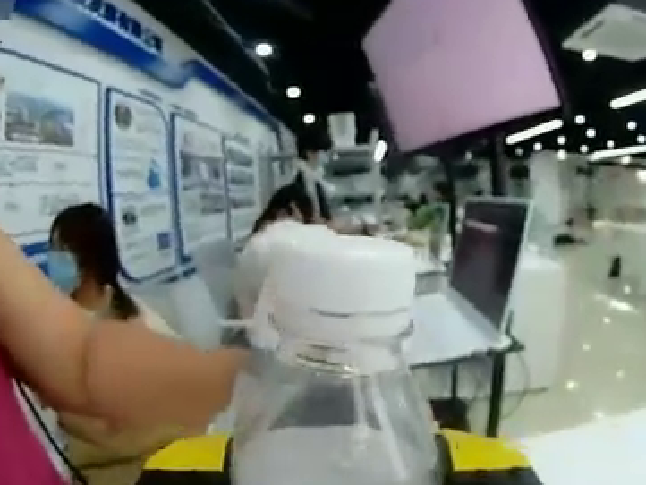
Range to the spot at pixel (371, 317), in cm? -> 7.1
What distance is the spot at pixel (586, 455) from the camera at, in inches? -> 16.4
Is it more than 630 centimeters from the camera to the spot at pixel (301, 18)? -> no
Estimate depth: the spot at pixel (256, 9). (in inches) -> 111.5
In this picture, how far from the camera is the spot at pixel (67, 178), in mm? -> 1407
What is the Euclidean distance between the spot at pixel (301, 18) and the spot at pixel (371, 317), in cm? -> 366.5
